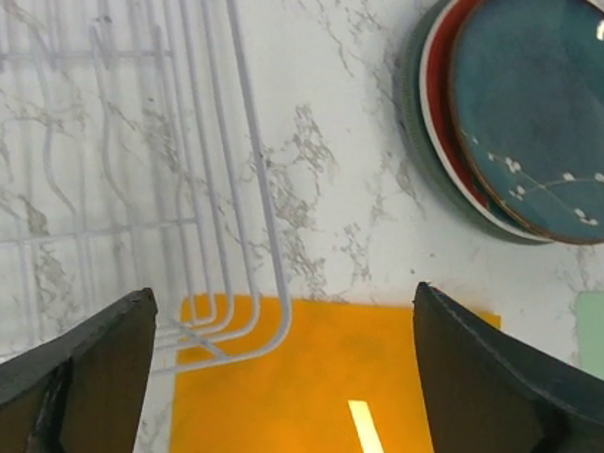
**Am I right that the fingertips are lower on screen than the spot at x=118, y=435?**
no

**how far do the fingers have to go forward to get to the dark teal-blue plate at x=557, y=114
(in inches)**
11.7

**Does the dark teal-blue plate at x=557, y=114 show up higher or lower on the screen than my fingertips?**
higher

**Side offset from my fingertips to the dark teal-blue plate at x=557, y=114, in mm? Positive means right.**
+229

